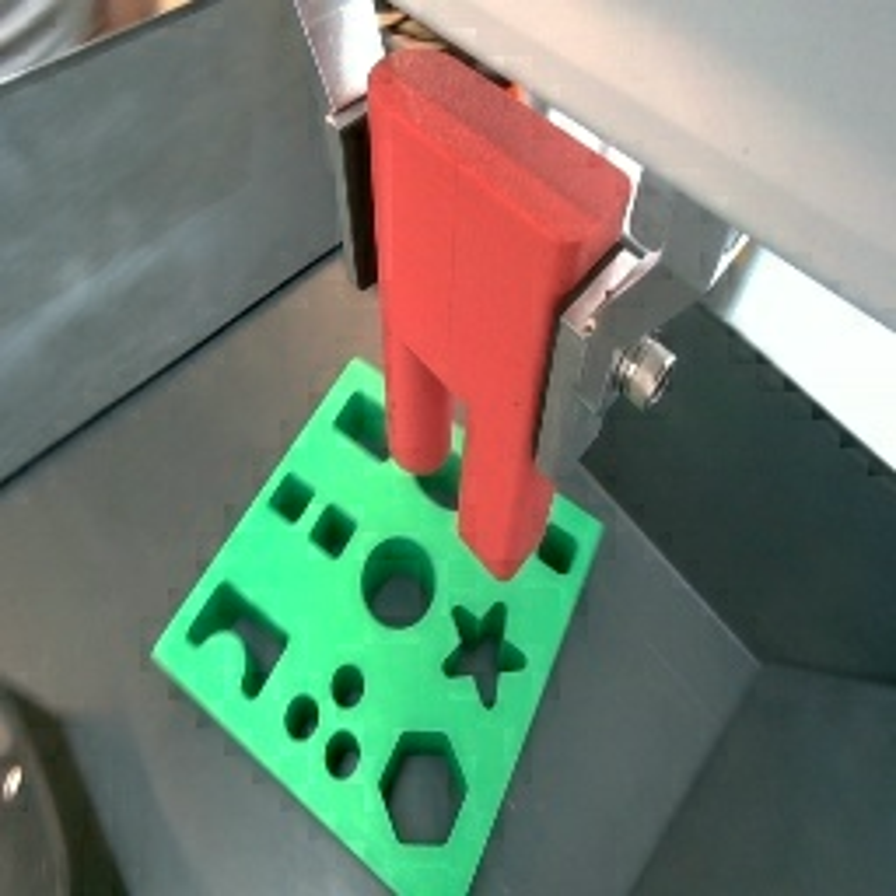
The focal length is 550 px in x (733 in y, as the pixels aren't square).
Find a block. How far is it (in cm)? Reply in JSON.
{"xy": [344, 631], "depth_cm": 36.8}
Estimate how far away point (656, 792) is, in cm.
37.8
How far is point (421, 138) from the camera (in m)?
0.118
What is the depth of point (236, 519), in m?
0.456
